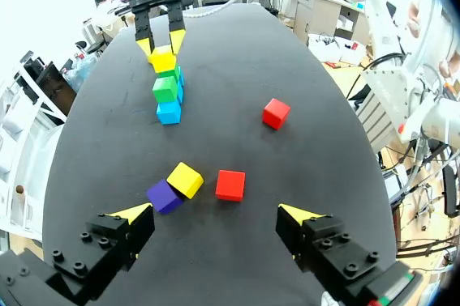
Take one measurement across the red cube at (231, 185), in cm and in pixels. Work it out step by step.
Physical span ≈ 3.1 cm
Endpoints: (217, 184), (244, 187)
Span in pixels = √((244 - 217)² + (187 - 184)²) = 27 px
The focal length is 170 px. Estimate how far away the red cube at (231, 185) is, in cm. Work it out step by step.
Distance from the camera = focal length · physical span / span in pixels = 170 · 3.1 / 27 = 19.5 cm
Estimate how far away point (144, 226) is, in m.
0.086
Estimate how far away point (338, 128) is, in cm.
24.0
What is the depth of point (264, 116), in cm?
25.0
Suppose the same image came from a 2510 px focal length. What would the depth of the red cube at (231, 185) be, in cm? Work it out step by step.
Distance from the camera = focal length · physical span / span in pixels = 2510 · 3.1 / 27 = 288.2 cm
